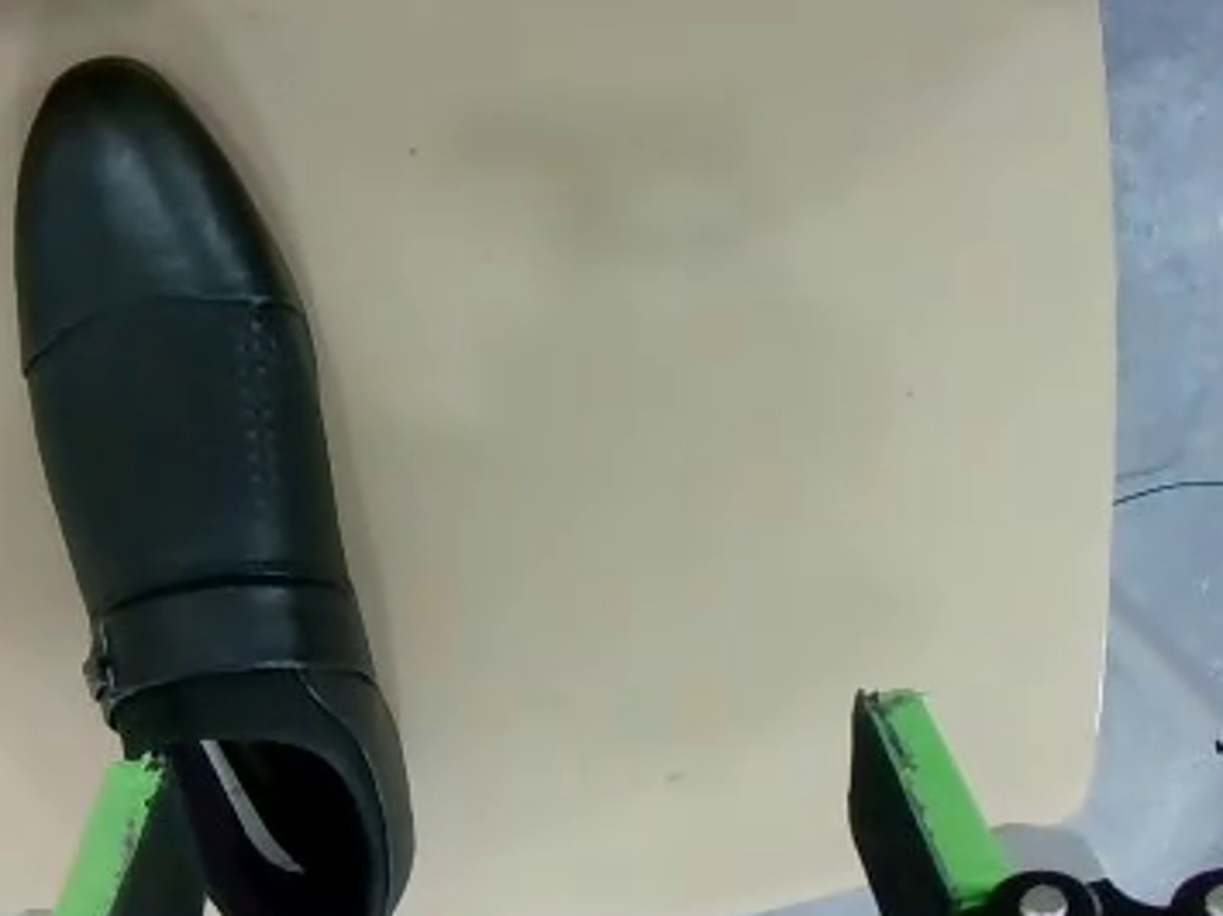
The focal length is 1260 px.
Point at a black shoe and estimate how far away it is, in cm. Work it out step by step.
Location: (156, 301)
Endpoints: (72, 554), (331, 497)
Span in pixels = sqrt((331 - 72)^2 + (554 - 497)^2) = 265 px
Real span ≈ 7.4 cm
Depth = focal length * real span / span in pixels = 1260 * 7.4 / 265 = 35.2 cm
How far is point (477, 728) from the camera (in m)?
0.43
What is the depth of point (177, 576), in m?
0.32
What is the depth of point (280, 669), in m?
0.31
